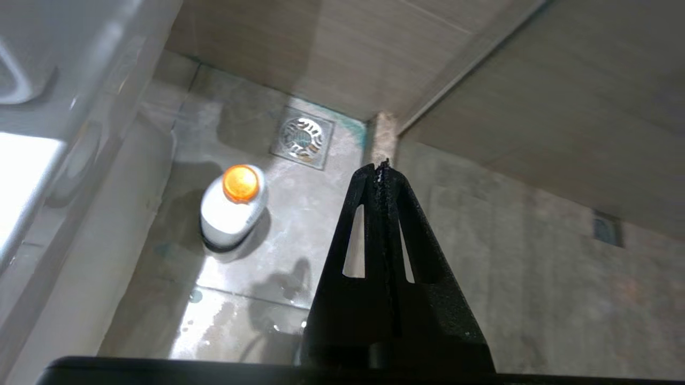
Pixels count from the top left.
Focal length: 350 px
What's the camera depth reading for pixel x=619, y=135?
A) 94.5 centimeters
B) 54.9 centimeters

B

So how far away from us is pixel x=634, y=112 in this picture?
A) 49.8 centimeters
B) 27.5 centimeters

A

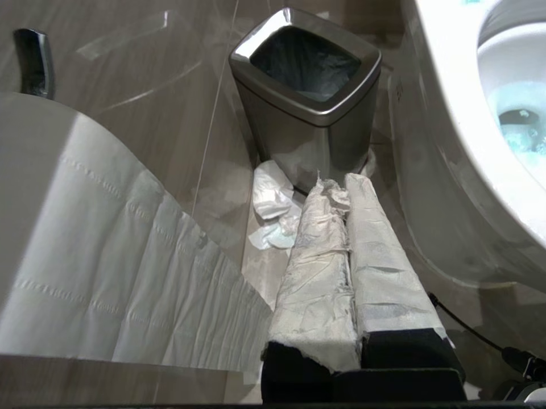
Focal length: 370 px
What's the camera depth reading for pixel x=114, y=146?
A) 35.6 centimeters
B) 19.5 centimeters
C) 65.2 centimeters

B

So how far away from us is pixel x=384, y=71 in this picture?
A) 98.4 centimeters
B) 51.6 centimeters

A

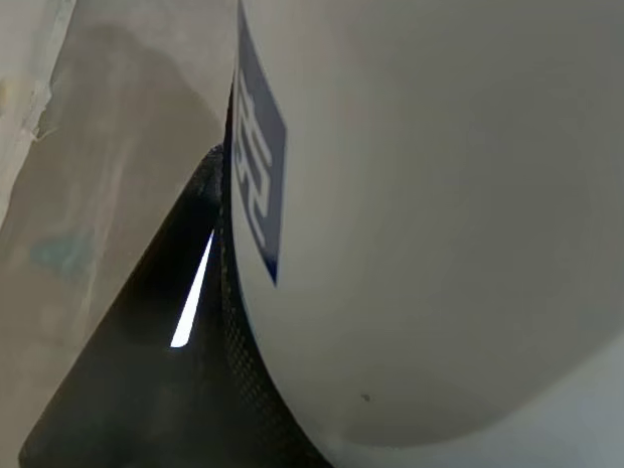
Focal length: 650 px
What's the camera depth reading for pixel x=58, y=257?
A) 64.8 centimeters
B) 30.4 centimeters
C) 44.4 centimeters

B

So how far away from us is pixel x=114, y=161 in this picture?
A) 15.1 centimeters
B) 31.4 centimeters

B

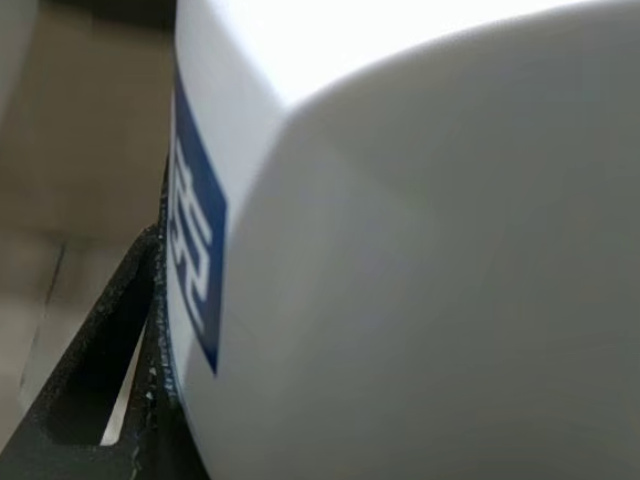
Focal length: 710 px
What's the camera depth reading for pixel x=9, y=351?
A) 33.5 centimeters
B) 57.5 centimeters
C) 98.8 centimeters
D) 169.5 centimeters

B

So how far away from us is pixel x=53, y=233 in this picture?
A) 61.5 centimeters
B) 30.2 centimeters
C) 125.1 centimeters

A

